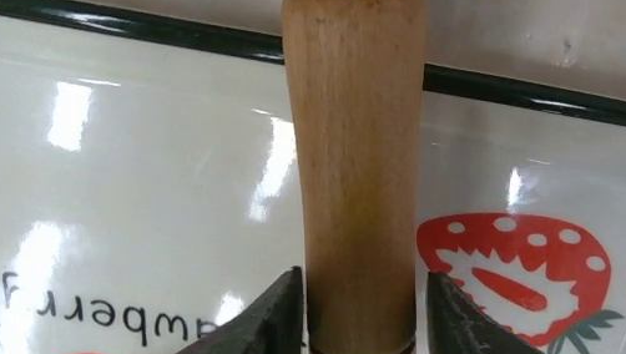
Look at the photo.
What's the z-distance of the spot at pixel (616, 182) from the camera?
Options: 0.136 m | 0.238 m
0.136 m
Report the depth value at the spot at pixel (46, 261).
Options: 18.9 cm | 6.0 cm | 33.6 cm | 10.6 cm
18.9 cm
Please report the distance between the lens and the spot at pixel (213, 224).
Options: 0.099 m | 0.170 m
0.170 m
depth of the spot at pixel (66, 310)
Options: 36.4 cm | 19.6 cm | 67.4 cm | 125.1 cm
19.6 cm
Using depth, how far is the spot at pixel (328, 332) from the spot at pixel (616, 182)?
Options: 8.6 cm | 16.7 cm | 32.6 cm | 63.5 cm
8.6 cm
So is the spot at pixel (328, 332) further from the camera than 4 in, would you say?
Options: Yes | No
Yes
